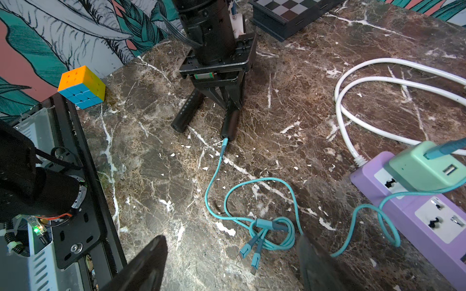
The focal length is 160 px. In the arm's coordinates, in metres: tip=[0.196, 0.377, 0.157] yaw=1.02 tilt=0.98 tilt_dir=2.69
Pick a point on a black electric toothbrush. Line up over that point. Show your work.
Black electric toothbrush: at (230, 123)
Where the gripper would land: (246, 245)
Error right in the picture ~ -0.019 m
Error up in the picture ~ 0.169 m
Picture right, in the arm's axes = (cos(yaw), sin(yaw)) = (cos(1.02), sin(1.02)) = (0.523, 0.852)
Picture up, in the arm's axes = (-sin(yaw), cos(yaw)) = (-0.852, 0.523)
Move = error right * picture right + error up * picture up = -0.019 * (0.523, 0.852) + 0.169 * (-0.852, 0.523) = (-0.154, 0.072) m
Goal = tip + move = (0.196, 0.377) + (-0.154, 0.072) = (0.042, 0.449) m
Distance to move = sqrt((-0.154)**2 + 0.072**2) = 0.170 m
Lined up to begin with (within 0.02 m)? 0.170 >= 0.02, so no
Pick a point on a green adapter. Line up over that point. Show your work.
Green adapter: at (423, 166)
Where the gripper would land: (246, 245)
Error right in the picture ~ 0.178 m
Error up in the picture ~ 0.062 m
Picture right, in the arm's axes = (cos(yaw), sin(yaw)) = (cos(1.02), sin(1.02)) = (0.523, 0.852)
Picture up, in the arm's axes = (-sin(yaw), cos(yaw)) = (-0.852, 0.523)
Move = error right * picture right + error up * picture up = 0.178 * (0.523, 0.852) + 0.062 * (-0.852, 0.523) = (0.040, 0.184) m
Goal = tip + move = (0.196, 0.377) + (0.040, 0.184) = (0.236, 0.561) m
Distance to move = sqrt(0.040**2 + 0.184**2) = 0.188 m
Lined up to begin with (within 0.02 m)? 0.188 >= 0.02, so no
